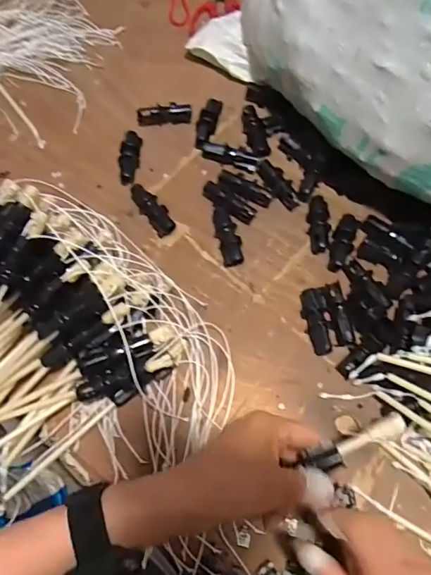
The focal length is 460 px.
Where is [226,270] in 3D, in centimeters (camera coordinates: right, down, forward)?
(1.2, -1.9, 49.4)

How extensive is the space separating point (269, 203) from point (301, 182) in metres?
0.045

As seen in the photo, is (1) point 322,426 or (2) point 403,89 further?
(1) point 322,426

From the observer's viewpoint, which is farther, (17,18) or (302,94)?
(17,18)

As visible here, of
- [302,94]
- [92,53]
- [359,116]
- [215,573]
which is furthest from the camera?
[92,53]

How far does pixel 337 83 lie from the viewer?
42.6 centimetres

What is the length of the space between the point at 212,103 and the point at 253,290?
251mm

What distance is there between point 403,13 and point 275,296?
0.270 m

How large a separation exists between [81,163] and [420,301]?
0.411 meters

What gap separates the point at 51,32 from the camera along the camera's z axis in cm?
62.6

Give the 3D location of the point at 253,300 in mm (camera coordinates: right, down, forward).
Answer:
(40, 14, 482)

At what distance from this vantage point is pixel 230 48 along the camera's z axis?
58.1cm

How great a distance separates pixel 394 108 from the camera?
1.304 ft

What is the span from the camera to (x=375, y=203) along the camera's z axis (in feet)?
1.680

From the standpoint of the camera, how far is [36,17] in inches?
25.10

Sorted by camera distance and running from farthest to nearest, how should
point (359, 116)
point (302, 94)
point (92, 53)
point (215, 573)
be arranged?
point (92, 53)
point (302, 94)
point (359, 116)
point (215, 573)

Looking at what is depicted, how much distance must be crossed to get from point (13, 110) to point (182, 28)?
25.7cm

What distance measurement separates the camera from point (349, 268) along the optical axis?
0.492m

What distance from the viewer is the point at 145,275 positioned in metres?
0.473

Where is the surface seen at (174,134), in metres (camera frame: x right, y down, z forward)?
(-0.051, -0.188, 0.565)

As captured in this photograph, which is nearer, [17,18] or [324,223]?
[324,223]

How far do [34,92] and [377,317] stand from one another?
505mm

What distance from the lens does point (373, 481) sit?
40.9cm
